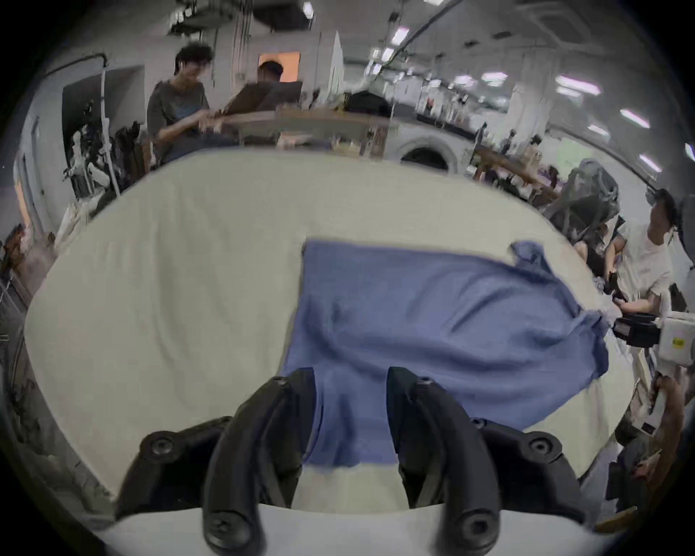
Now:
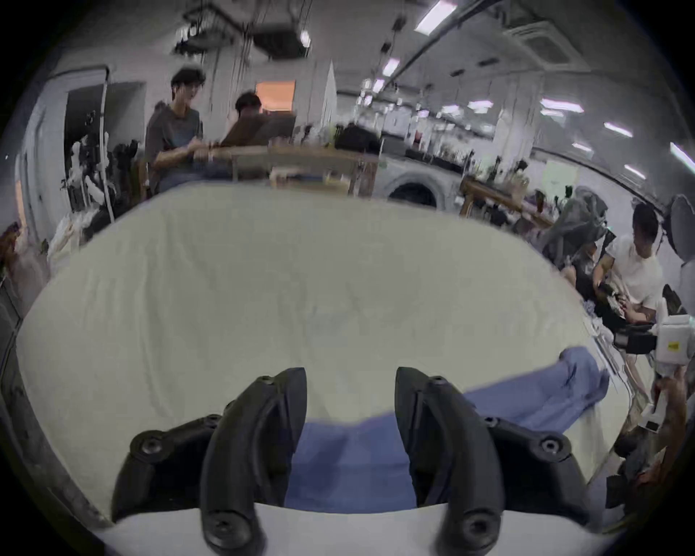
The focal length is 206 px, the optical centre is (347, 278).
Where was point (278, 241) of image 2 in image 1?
[289, 196]
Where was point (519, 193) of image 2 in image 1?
[532, 165]
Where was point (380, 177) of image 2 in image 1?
[391, 140]
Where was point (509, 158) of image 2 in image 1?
[524, 132]
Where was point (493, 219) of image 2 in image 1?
[506, 188]
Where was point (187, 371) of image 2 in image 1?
[196, 320]
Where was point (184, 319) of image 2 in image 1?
[194, 271]
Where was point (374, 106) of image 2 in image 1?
[383, 74]
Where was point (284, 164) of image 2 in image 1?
[292, 131]
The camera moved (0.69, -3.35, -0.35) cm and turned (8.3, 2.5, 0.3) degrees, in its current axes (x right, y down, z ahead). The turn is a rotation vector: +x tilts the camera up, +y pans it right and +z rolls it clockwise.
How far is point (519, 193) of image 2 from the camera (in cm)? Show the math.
In image 1: (532, 165)
Lens distortion: too large to triangulate
Depth by eye ≈ 114.1 cm
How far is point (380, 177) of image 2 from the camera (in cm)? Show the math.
In image 1: (391, 140)
Lens distortion: too large to triangulate
Depth by eye ≈ 113.3 cm
